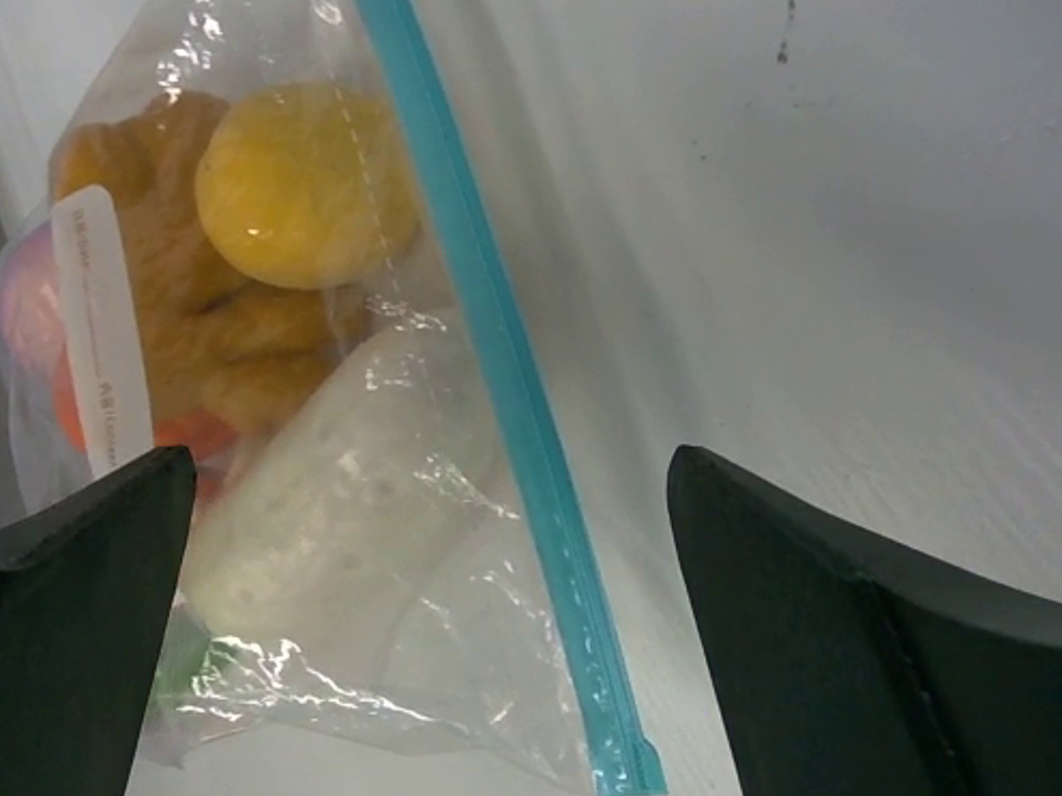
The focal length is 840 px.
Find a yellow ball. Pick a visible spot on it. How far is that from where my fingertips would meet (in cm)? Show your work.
Where the fingertips would meet: pixel (427, 462), depth ≈ 14.9 cm
Yellow ball: pixel (305, 185), depth ≈ 22.5 cm
Ahead = object depth − fingertip depth = 22.5 − 14.9 = 7.6 cm
Right of the fingertips ≈ -3.4 cm
Down from the fingertips ≈ -6.4 cm
Total distance = √(ahead² + right² + down²) = √(7.6² + (-3.4)² + (-6.4)²) = 10.5 cm
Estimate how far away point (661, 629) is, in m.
0.230
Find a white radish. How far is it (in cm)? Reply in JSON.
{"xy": [355, 516], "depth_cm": 21.7}
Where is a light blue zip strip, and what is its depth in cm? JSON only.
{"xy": [462, 290], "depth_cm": 20.9}
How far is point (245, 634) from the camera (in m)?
0.228
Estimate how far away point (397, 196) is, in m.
0.217
